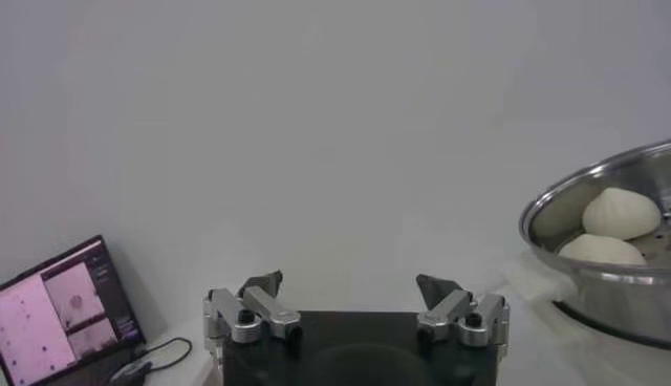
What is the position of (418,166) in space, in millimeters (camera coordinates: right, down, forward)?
(157, -55, 665)

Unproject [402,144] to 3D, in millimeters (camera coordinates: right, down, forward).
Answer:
(124, -96, 662)

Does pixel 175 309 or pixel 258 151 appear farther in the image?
pixel 175 309

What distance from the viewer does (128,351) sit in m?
0.712

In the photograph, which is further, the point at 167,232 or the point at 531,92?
the point at 167,232

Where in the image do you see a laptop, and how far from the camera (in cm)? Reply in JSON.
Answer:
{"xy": [63, 309], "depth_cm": 74.2}

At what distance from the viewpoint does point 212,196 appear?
0.712 metres

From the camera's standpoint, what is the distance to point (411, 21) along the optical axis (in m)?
0.627

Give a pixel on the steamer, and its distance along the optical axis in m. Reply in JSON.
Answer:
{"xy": [587, 288], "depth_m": 0.305}

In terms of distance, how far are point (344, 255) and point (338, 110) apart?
0.289 metres

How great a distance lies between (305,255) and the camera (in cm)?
71.4

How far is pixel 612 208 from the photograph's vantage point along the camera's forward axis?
0.421 m

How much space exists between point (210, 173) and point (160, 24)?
30.3cm

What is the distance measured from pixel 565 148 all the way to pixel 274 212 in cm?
57.0

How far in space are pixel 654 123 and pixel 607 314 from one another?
1.670ft

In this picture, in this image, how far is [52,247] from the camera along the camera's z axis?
2.503 feet

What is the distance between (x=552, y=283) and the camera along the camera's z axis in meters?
0.328

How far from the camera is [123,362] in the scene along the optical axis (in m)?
0.669
